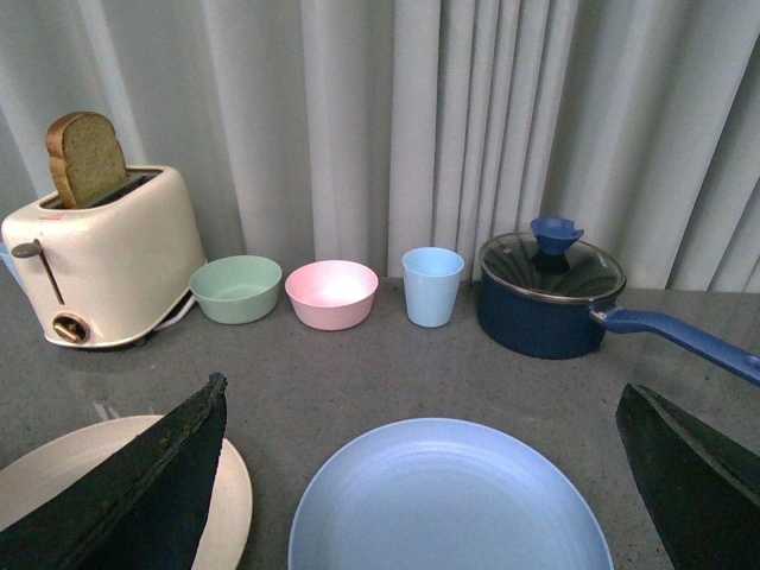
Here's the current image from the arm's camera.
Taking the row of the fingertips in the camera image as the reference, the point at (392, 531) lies below it.
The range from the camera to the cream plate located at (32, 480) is 38 cm.
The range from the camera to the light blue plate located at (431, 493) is 38 cm.
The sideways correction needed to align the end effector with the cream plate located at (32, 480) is 29 cm to the left.
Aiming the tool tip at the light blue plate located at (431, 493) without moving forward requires 3 cm to the right and 27 cm down.
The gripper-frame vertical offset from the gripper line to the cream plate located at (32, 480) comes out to 25 cm down.
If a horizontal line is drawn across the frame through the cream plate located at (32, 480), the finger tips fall above it.
